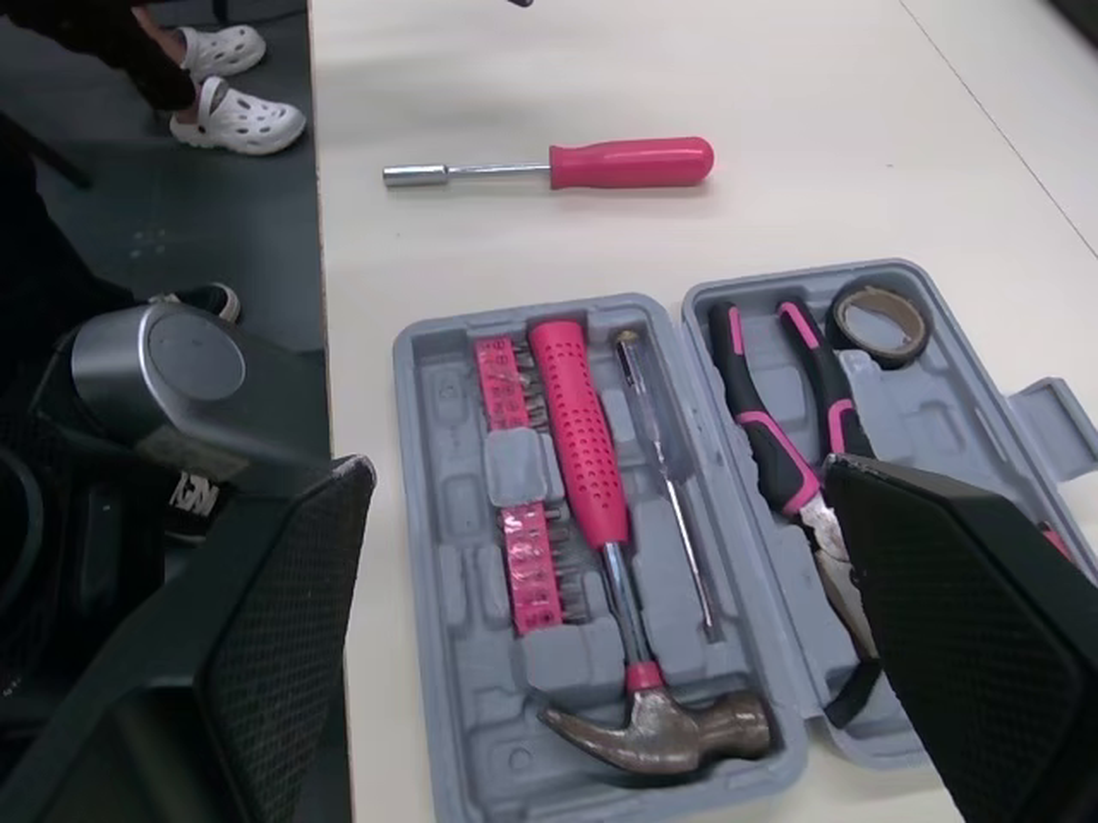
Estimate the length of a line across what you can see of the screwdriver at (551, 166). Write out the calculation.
True size ≈ 17.3 cm
Edges: (383, 172), (712, 161)
Size in the image = √((712 - 383)² + (172 - 161)²) = 329 px
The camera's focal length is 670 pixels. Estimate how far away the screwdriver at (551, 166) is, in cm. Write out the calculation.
Depth = focal length · true size / size in the image = 670 · 17.3 / 329 = 35.2 cm
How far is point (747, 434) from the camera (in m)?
0.270
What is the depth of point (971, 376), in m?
0.283
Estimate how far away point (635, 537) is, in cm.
24.9
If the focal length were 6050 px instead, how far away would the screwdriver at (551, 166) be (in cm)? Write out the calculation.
Depth = focal length · true size / size in the image = 6050 · 17.3 / 329 = 318.1 cm
